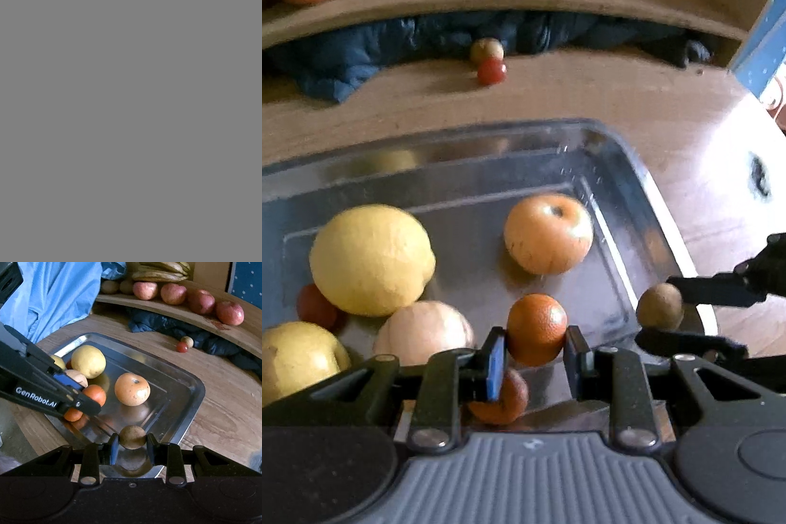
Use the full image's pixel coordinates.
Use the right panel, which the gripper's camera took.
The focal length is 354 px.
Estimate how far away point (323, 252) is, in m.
0.141
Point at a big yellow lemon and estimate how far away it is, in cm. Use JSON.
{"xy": [371, 260], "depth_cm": 14.4}
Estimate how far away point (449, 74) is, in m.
0.274
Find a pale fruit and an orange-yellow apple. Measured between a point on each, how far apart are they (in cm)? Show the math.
Pale fruit: at (424, 331), depth ≈ 13.9 cm
Orange-yellow apple: at (548, 234), depth ≈ 17.9 cm
Gap in the image plane ≈ 6.7 cm
Depth gap = 17.9 - 13.9 = 4.0 cm
Straight-line distance = sqrt(gap in the image plane^2 + depth gap^2) = sqrt(6.7^2 + 4.0^2) = 7.8 cm
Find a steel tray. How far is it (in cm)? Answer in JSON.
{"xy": [445, 134], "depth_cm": 22.6}
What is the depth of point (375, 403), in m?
0.068
